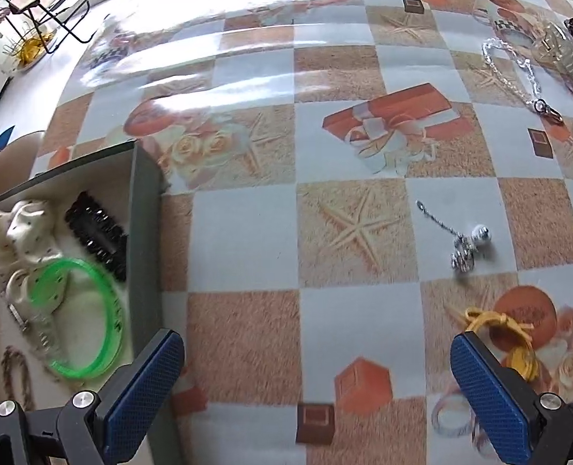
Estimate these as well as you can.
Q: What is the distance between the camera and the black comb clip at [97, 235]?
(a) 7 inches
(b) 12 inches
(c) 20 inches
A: (a) 7 inches
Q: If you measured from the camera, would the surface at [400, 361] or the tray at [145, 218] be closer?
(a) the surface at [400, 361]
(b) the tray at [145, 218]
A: (a) the surface at [400, 361]
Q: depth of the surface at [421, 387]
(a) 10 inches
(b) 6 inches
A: (b) 6 inches
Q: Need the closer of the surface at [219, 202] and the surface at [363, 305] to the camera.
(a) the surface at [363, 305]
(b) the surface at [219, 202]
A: (a) the surface at [363, 305]
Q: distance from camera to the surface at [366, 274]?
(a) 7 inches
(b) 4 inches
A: (a) 7 inches
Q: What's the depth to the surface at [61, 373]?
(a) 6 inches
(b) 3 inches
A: (a) 6 inches
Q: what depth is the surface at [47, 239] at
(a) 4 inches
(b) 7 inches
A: (b) 7 inches
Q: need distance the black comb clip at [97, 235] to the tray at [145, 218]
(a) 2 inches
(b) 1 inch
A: (a) 2 inches
